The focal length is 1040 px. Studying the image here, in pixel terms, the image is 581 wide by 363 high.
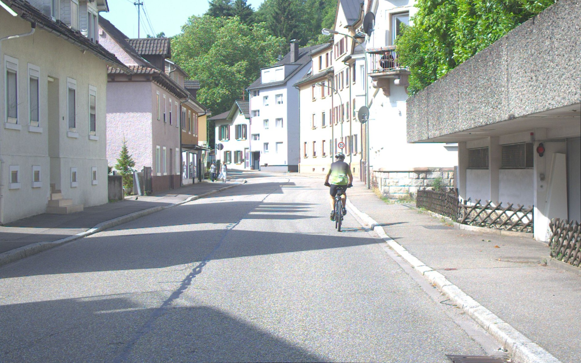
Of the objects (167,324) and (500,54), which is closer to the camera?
(167,324)

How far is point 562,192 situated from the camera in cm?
2067

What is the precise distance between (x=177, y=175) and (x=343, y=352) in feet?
153

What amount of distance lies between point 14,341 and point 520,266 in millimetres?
7823

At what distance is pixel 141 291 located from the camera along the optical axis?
1225 cm

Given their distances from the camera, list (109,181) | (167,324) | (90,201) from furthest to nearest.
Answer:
(109,181), (90,201), (167,324)

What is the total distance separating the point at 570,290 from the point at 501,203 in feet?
47.1

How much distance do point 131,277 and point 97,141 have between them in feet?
70.4

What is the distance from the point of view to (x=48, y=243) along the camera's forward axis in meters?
20.1

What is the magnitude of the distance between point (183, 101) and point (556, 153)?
39046 mm

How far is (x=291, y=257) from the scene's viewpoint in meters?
16.7

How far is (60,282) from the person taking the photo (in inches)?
548

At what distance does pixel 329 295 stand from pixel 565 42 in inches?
173

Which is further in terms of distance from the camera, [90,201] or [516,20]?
[90,201]

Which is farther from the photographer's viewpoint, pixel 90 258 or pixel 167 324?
pixel 90 258

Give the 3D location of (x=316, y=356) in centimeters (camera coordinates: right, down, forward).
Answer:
(22, 139, 815)

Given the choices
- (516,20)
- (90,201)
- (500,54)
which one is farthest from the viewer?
(90,201)

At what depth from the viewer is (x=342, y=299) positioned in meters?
11.7

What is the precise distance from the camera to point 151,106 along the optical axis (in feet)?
160

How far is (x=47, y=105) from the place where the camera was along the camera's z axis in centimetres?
2885

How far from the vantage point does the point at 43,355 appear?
27.0 ft

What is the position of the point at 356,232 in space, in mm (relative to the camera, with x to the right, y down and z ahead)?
(1497, 1189, 22725)

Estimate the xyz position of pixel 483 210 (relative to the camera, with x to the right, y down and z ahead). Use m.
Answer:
(5.12, 0.84, 27.32)
